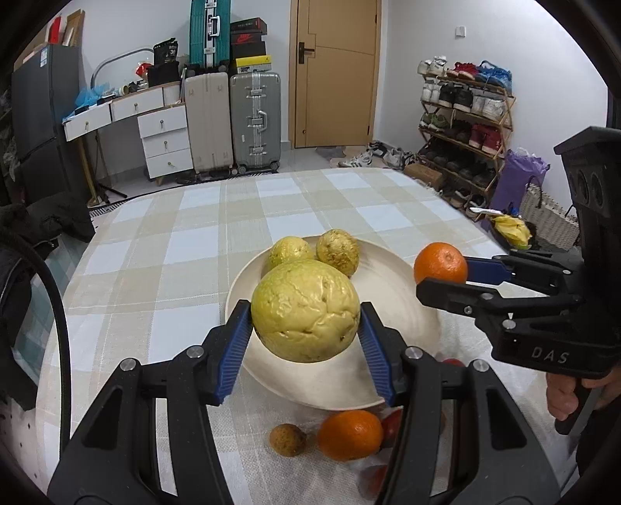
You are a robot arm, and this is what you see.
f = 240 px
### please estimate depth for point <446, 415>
14.5 cm

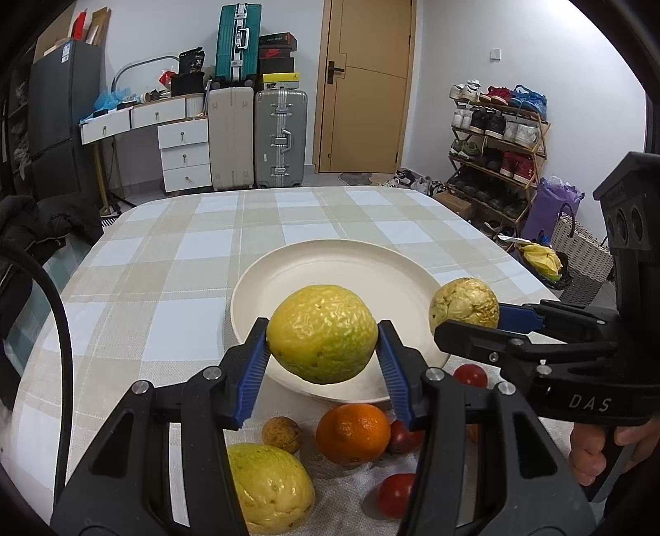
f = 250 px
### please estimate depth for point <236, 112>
146.4 cm

